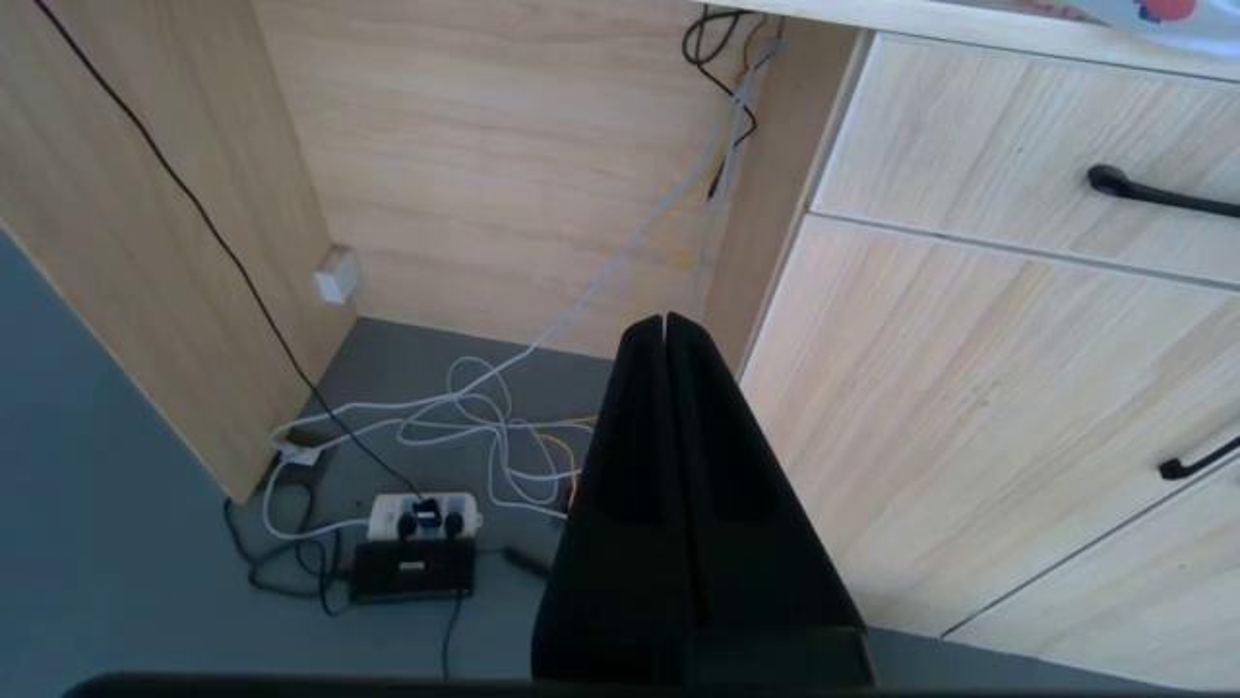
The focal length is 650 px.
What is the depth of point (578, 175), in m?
1.01
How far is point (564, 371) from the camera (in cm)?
131.8
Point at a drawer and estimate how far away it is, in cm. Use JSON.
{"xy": [979, 125], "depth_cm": 39.3}
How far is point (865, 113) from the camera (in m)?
0.40
